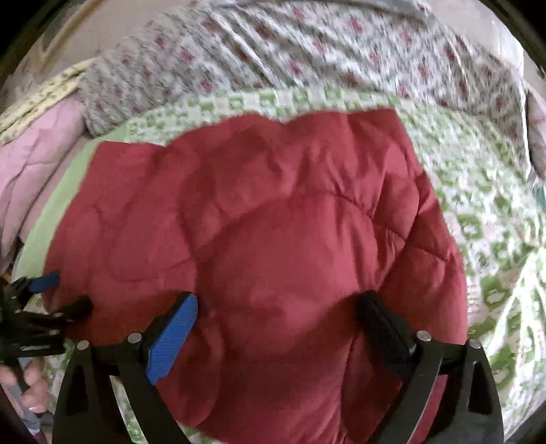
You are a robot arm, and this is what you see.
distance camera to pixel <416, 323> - 84 millimetres.
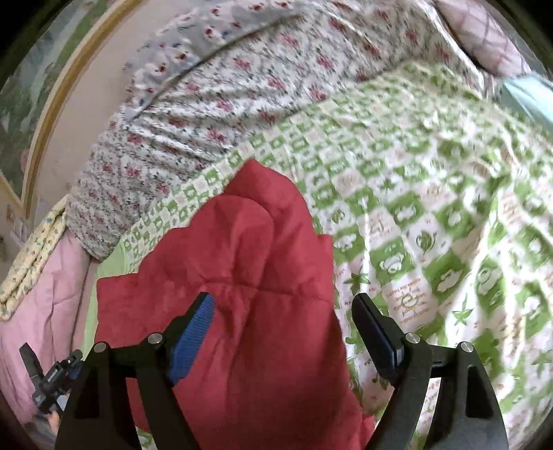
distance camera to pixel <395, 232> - 199 millimetres.
